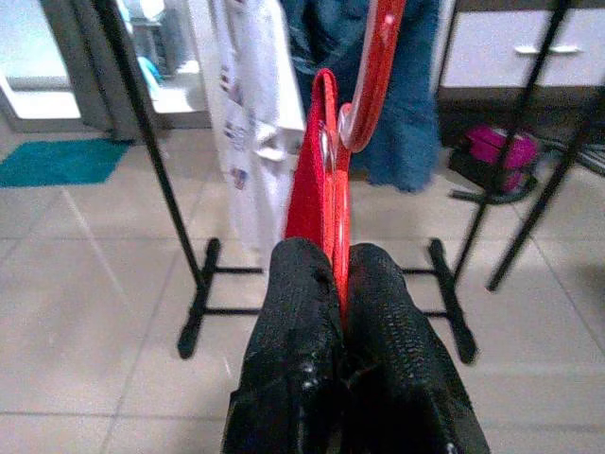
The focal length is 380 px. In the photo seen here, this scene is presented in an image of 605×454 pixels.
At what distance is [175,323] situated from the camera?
0.94 meters

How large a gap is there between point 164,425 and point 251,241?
41.9 centimetres

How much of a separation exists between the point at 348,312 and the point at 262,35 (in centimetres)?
48.7

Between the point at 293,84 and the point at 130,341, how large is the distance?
752 millimetres

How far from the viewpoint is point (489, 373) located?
837 millimetres

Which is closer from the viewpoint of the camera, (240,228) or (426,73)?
(426,73)

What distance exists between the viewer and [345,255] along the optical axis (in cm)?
8.6

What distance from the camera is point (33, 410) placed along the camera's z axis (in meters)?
0.82

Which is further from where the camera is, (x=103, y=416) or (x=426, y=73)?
(x=103, y=416)

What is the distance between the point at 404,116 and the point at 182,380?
715mm

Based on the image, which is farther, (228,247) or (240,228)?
(228,247)

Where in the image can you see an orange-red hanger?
(326,169)

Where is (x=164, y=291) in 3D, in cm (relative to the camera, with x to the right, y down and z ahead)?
(-36.9, 18.1, 101.3)

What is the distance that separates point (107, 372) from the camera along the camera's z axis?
862mm

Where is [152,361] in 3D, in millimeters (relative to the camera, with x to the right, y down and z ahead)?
(-345, 318, 875)

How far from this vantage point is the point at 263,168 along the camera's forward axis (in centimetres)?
61.4

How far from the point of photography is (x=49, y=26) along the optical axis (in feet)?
4.00

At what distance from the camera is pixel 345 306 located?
78 mm
